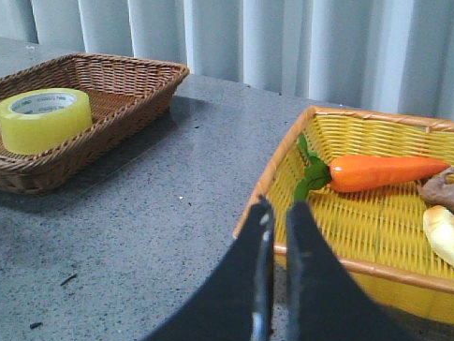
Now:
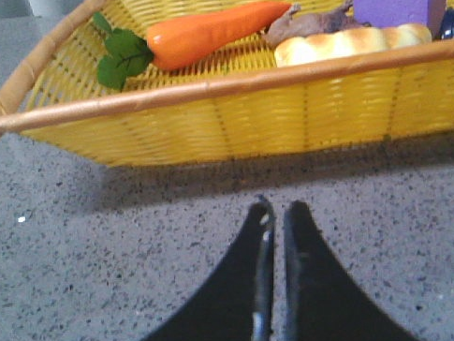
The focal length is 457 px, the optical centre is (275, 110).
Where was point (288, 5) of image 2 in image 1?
[446, 166]
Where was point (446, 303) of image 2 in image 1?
out of view
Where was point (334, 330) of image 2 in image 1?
on the gripper
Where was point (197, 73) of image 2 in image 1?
[359, 201]
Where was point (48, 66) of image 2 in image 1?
[270, 188]
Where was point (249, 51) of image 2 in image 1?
[403, 192]
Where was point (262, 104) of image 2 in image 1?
[405, 288]
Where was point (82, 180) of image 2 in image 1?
hidden
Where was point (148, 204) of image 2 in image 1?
hidden
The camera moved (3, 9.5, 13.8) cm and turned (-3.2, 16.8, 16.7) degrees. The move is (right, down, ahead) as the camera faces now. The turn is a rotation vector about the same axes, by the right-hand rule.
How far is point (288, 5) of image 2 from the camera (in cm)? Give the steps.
Same point in image 1: (446, 166)
Lens distortion: small
Without the rotation = (446, 166) rotated by (3.2, -16.8, -16.7) degrees = (311, 108)
Disparity in y = 108 − 5 = 103 px
Pixels from centre = 108 − 110 = -2 px
Depth = (focal length × move down − pixels from centre × move ahead) / disparity = (457 × 9.5 − (-2) × 13.8) / 103 = (4341.5 − (-27.6)) / 103 = 4369.1 / 103 = 42.4 cm
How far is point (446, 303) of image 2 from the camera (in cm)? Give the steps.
Same point in image 1: out of view, so can't triangulate
Estimated depth ≈ 17.7 cm
